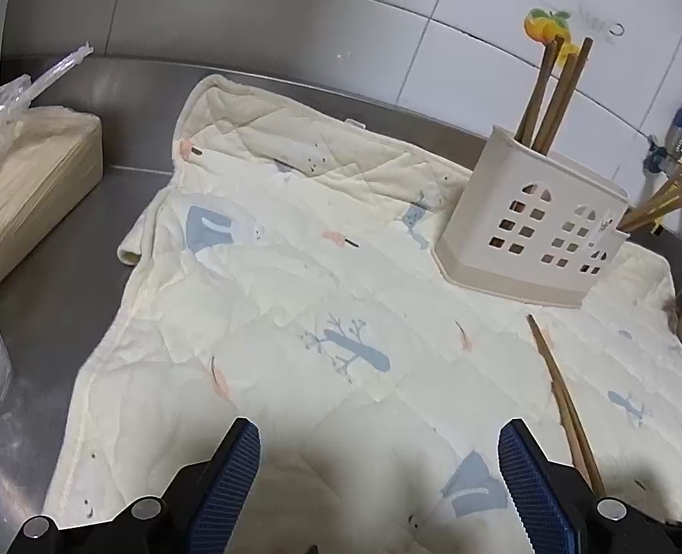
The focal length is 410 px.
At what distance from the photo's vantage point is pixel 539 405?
0.269m

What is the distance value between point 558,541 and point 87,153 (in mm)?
416

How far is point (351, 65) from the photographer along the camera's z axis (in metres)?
0.398

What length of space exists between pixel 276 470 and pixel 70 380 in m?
0.127

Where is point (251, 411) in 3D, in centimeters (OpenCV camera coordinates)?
(-4.7, 6.8, 20.3)

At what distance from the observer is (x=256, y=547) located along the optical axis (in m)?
0.144

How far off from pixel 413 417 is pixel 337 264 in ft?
0.488

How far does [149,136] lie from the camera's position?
388 mm

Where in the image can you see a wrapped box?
[33,180]

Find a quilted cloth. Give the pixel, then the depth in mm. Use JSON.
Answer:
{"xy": [308, 315], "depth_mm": 278}

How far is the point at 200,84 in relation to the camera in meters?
0.346

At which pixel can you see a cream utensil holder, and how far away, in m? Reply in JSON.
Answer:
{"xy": [533, 224], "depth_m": 0.338}

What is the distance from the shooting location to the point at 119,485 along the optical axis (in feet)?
0.485

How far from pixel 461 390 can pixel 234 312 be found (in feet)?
0.516

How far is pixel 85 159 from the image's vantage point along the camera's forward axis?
1.046ft

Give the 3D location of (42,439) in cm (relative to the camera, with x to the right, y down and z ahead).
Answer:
(-15.3, 7.6, 15.7)

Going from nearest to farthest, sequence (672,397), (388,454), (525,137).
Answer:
(388,454), (525,137), (672,397)

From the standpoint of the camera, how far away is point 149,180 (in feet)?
1.284

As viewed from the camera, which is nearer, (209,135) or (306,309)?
(306,309)
